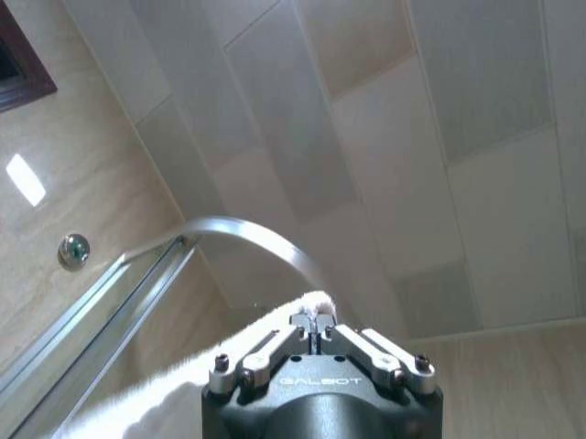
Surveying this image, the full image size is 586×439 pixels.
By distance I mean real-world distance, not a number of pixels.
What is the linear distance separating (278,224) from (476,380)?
2.923ft

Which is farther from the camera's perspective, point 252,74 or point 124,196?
point 124,196

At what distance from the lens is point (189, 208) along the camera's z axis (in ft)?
4.807

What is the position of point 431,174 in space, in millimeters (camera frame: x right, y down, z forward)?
(466, -133, 1035)

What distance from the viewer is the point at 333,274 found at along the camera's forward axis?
4.383ft

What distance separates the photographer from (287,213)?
1291mm

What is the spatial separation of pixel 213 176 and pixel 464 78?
3.266 ft

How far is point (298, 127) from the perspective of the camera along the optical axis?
3.694 feet

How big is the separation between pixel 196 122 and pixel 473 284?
1.213m

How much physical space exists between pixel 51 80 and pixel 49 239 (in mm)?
467

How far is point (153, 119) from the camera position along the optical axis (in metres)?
1.324

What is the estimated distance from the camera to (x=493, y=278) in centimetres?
110.9

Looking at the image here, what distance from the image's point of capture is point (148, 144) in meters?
1.393

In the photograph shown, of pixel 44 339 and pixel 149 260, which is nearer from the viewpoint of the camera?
pixel 44 339

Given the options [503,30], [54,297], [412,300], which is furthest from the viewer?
[412,300]

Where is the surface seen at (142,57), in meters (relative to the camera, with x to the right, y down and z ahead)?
(-0.633, -0.518, 1.221)

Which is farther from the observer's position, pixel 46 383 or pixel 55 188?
pixel 55 188

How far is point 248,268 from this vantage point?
150.3 cm

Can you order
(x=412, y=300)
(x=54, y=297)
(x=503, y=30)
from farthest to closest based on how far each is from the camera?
(x=412, y=300) → (x=54, y=297) → (x=503, y=30)

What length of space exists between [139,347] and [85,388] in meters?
0.603

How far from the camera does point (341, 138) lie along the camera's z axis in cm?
108.8

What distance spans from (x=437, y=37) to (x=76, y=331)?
4.474 ft

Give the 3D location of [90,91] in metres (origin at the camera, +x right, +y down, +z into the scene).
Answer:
(-0.872, -0.423, 1.255)
